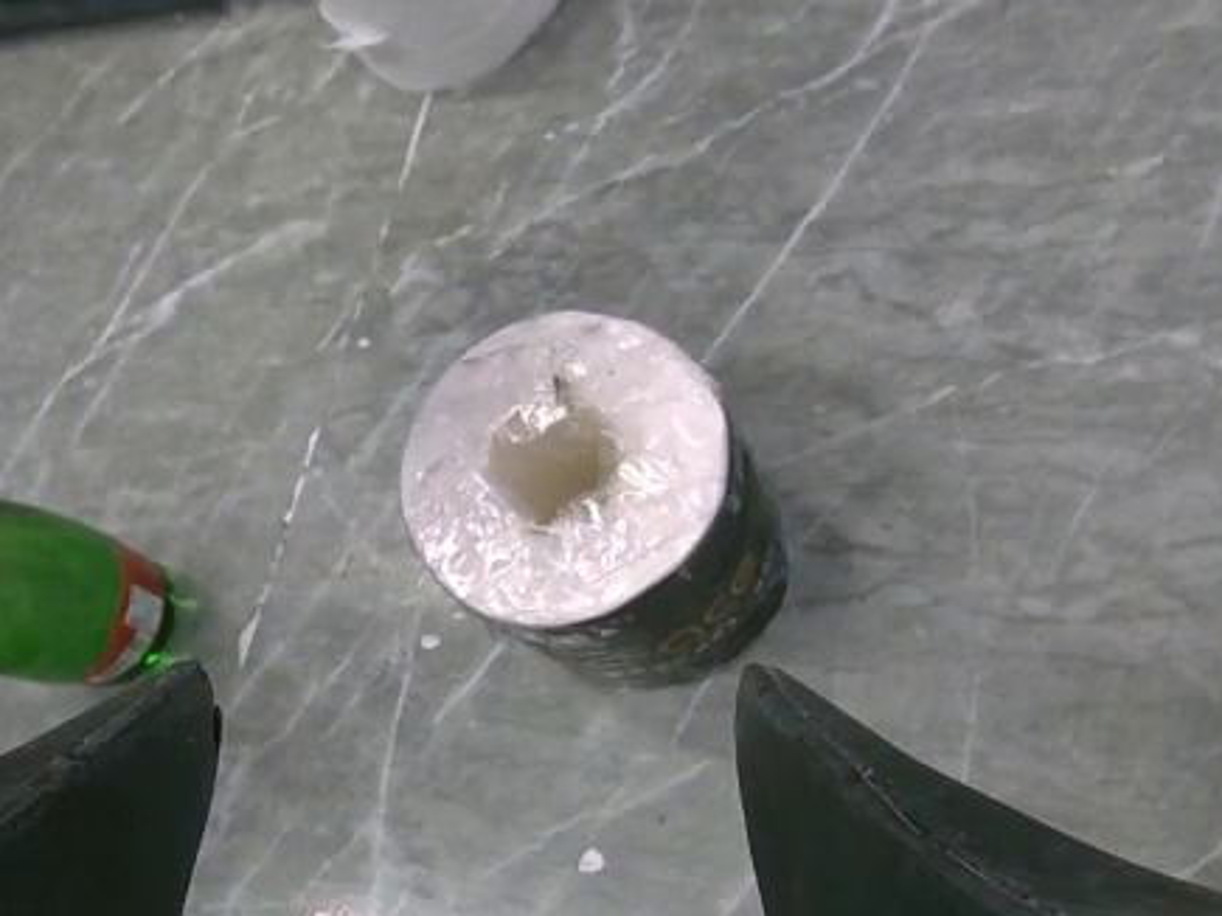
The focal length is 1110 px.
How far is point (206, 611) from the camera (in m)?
0.486
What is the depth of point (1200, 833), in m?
0.322
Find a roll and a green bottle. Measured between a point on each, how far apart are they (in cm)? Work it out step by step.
Roll: pixel (585, 498), depth ≈ 31.1 cm
Green bottle: pixel (23, 591), depth ≈ 41.4 cm
Difference across the image ≈ 20.6 cm
Depth difference = 41.4 − 31.1 = 10.3 cm
Straight-line distance = √(difference across the image² + depth difference²) = √(20.6² + 10.3²) = 23.0 cm
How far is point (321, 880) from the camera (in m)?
0.429
